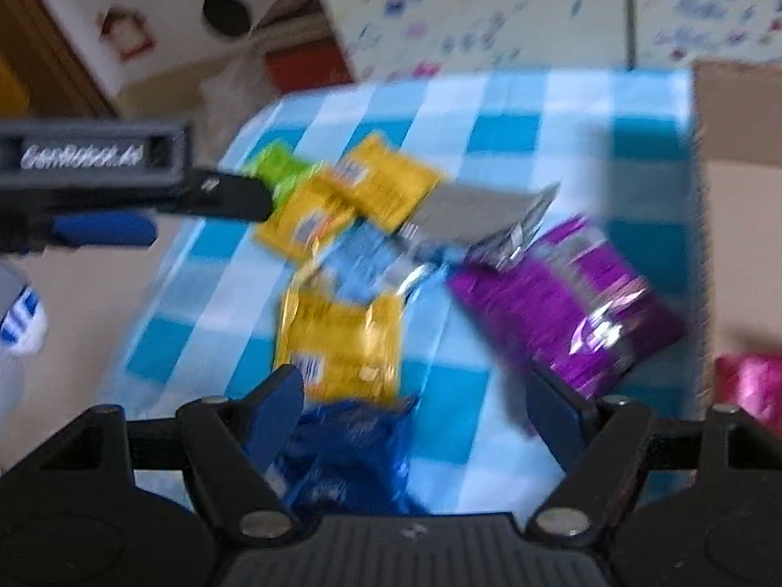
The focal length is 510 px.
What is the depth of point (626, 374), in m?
0.236
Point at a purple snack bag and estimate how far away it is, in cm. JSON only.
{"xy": [572, 306], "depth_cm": 23.6}
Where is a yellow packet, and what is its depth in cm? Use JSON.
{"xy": [387, 183], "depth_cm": 34.4}
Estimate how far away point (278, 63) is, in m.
0.678
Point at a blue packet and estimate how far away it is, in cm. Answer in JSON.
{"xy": [342, 459], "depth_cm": 20.2}
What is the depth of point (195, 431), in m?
0.078
